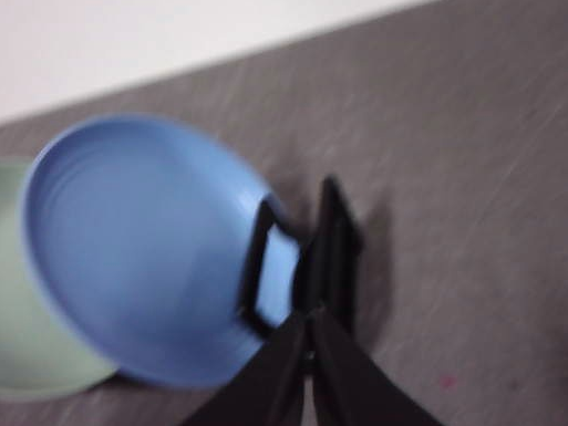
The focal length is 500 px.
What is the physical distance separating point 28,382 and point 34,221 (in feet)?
0.41

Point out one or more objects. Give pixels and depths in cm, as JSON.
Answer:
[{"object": "blue plate", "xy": [144, 243], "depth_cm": 34.7}]

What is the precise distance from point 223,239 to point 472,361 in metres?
0.20

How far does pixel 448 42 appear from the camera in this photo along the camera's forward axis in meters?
0.56

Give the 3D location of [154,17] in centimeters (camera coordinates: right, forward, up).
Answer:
(-18.8, 73.5, 28.5)

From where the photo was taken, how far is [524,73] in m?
0.47

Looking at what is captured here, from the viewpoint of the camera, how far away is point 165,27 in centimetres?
74.4

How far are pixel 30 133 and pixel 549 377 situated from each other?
0.81 metres

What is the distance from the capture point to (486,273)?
1.124ft

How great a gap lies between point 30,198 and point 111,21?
0.55 m

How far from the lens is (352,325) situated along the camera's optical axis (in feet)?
1.13

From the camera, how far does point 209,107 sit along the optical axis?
2.174ft

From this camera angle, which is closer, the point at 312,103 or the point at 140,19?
the point at 312,103

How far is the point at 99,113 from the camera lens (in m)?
0.78

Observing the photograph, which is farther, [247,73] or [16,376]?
[247,73]

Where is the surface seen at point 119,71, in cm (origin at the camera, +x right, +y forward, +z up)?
(-26.3, 81.2, 22.7)

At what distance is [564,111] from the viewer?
1.375 ft

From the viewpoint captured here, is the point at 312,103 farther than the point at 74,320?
Yes
